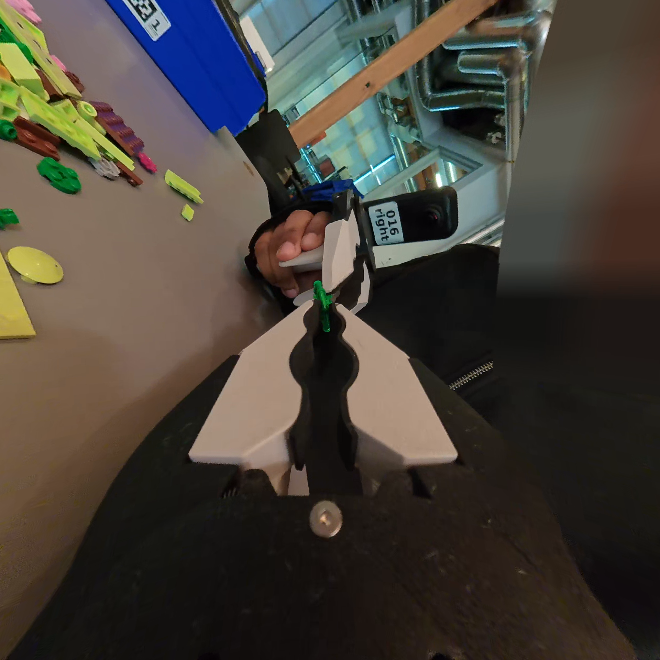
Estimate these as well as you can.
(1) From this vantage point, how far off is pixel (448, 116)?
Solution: I'd say 368.7 centimetres.
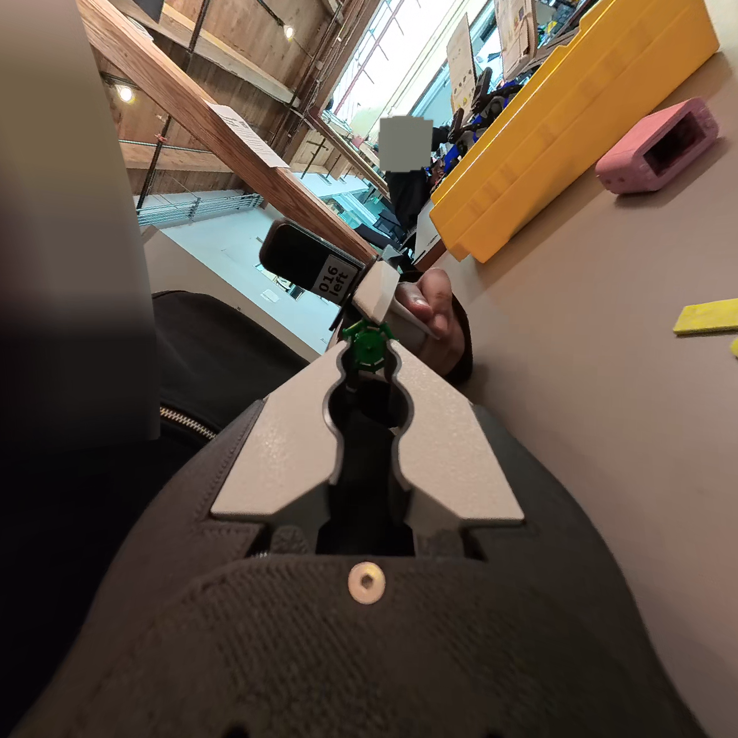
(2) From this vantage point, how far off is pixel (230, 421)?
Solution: I'd say 25.4 centimetres.
